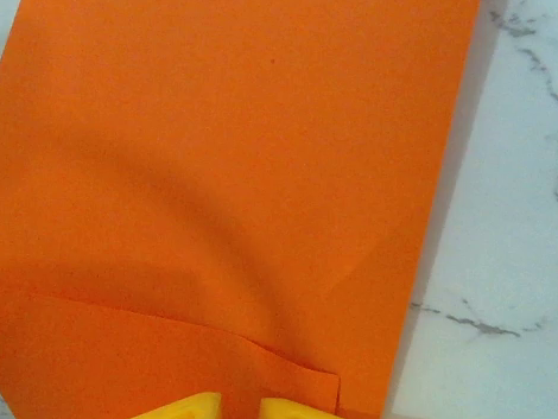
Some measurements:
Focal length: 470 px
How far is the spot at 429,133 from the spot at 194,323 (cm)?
Estimated: 5.8 cm.
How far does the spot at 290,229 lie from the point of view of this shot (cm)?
Its depth is about 8.8 cm.
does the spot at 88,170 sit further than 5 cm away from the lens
Yes
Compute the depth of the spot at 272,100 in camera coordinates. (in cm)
9.0 cm, roughly.
